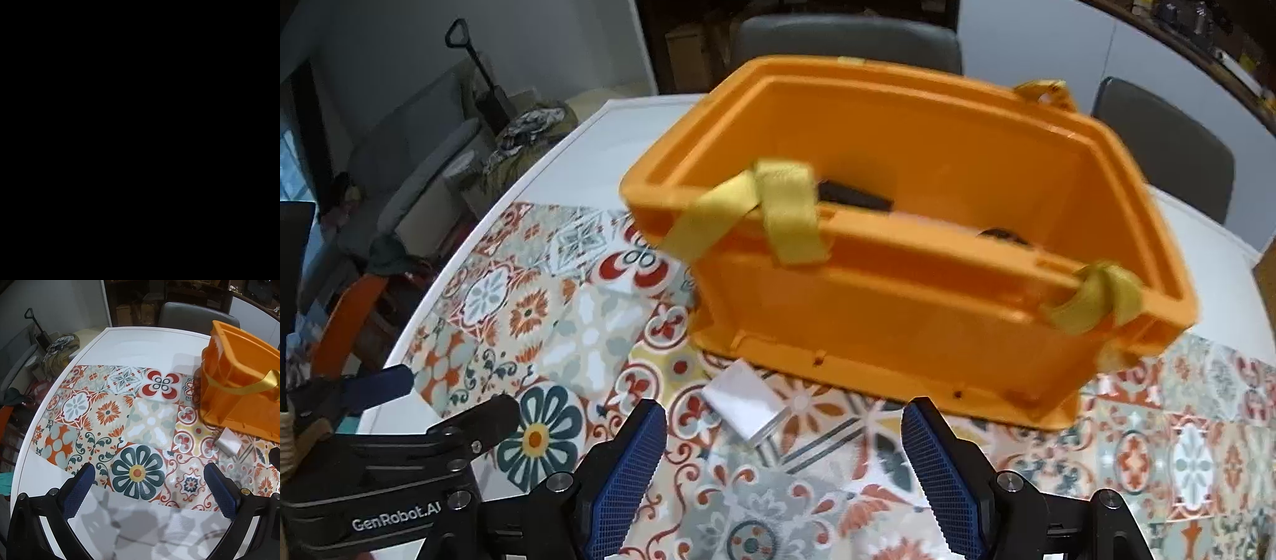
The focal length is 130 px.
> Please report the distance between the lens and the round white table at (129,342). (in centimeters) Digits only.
40.6
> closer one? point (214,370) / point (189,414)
point (214,370)
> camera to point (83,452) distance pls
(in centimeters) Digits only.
23.3
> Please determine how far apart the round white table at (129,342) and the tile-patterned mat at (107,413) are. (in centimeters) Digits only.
29.2
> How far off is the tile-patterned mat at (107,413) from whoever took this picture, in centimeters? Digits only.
26.9
